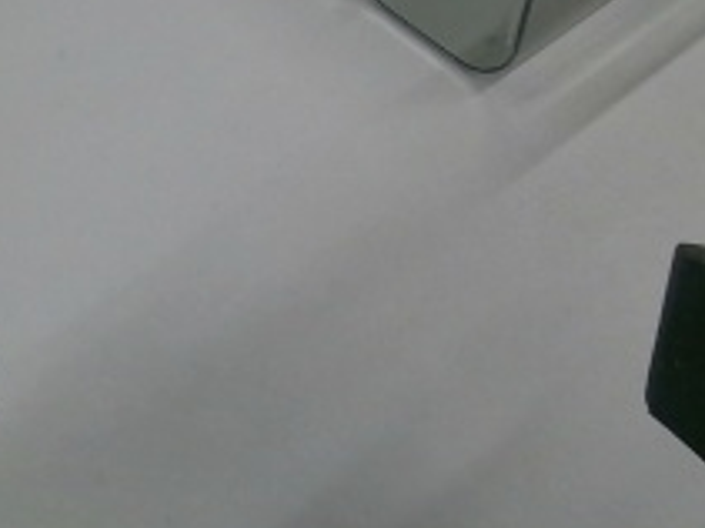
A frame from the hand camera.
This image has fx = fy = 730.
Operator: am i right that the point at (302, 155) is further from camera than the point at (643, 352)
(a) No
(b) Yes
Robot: b
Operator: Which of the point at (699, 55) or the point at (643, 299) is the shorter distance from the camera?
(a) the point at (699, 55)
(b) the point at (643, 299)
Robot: b
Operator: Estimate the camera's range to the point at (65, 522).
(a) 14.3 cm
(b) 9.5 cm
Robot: a
